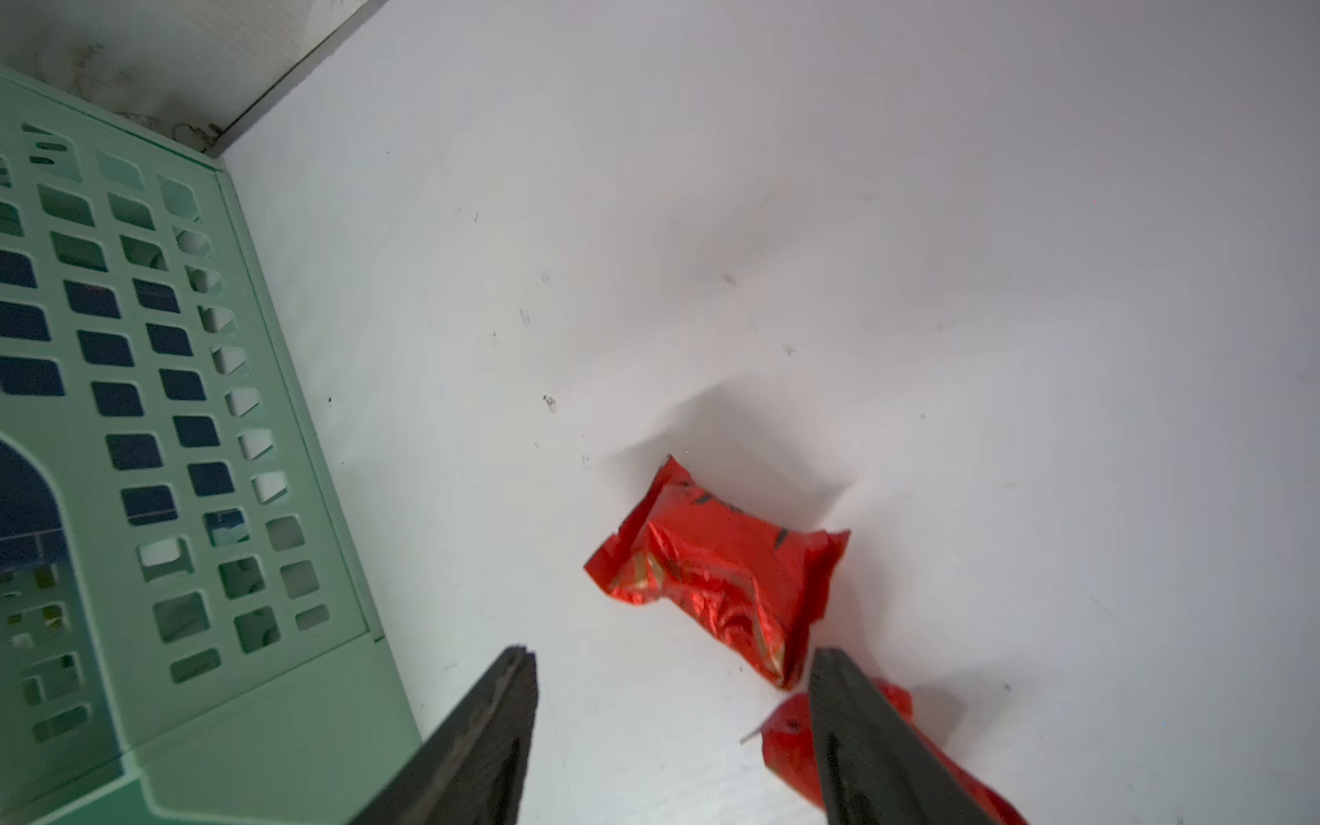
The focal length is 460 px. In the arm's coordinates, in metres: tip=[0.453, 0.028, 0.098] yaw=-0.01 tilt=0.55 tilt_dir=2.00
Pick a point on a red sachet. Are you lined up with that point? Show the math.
Red sachet: pixel (744, 574)
Where the gripper would land: (704, 587)
Gap right in the image ≈ 0.014 m
Gap up in the image ≈ 0.007 m
Image right, in the arm's axes = (cos(yaw), sin(yaw)) = (cos(-0.01), sin(-0.01)) = (1.000, -0.010)
Image up, in the arm's axes = (-sin(yaw), cos(yaw)) = (0.010, 1.000)
Move = gap right * image right + gap up * image up = 0.014 * (1.000, -0.010) + 0.007 * (0.010, 1.000) = (0.014, 0.007) m
Goal = tip + move = (0.453, 0.028) + (0.014, 0.007) = (0.467, 0.035) m
Distance to move = sqrt(0.014^2 + 0.007^2) = 0.016 m
Lined up (within 0.02 m)? 0.016 < 0.02, so yes
